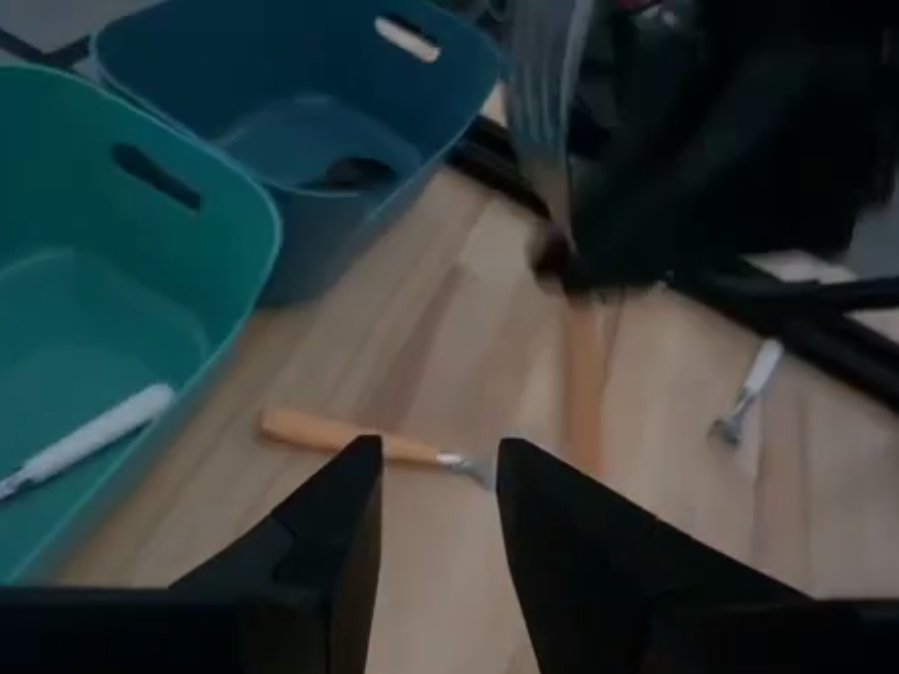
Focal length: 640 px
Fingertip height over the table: 9.7 inches
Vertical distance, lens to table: 13.4 inches
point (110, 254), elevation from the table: 0.8 inches
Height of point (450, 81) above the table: 3.3 inches
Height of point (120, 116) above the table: 4.5 inches
